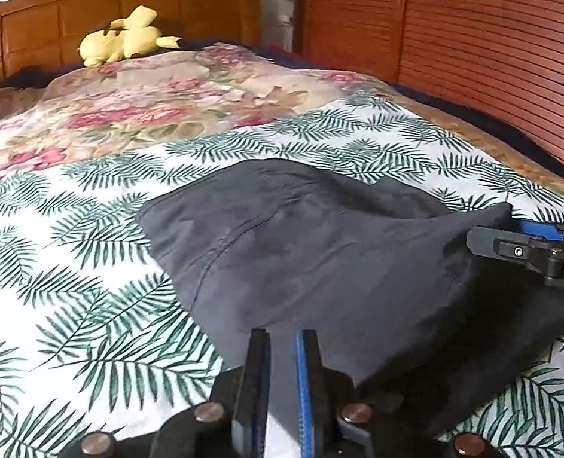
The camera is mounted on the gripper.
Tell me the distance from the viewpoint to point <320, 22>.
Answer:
145.8 centimeters
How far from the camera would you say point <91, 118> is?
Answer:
89.6 centimeters
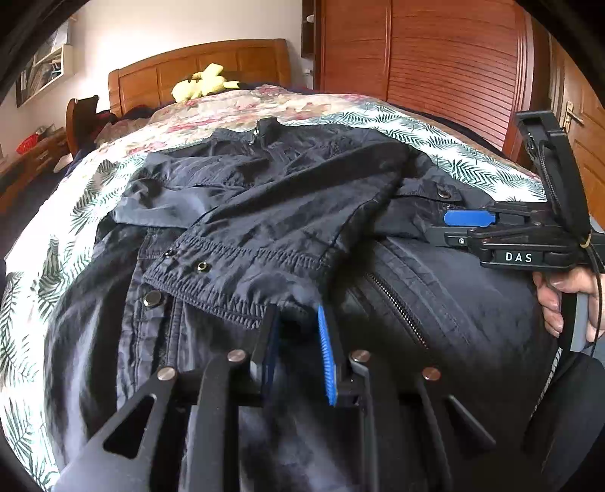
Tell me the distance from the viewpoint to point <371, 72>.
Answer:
93.5 centimeters
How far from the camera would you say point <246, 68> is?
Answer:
135.1 centimeters
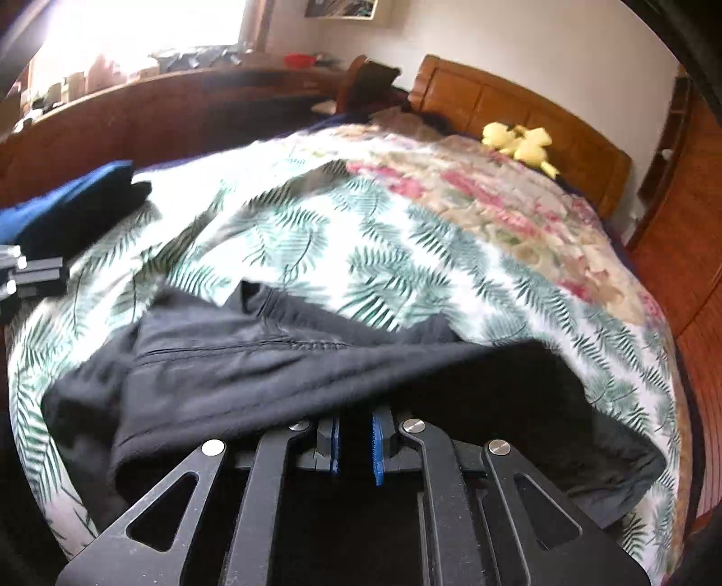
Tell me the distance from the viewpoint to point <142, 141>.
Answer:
69.5 centimeters
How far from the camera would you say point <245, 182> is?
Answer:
47.1 centimeters
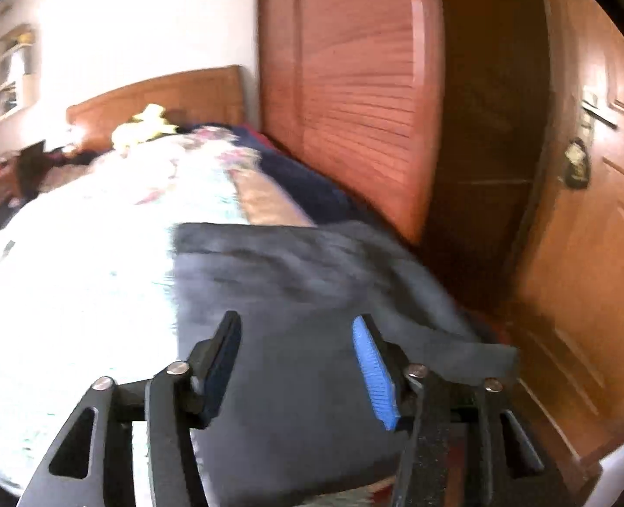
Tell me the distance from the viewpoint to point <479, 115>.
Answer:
37.6 centimeters
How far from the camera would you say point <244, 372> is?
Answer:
16.8 centimeters
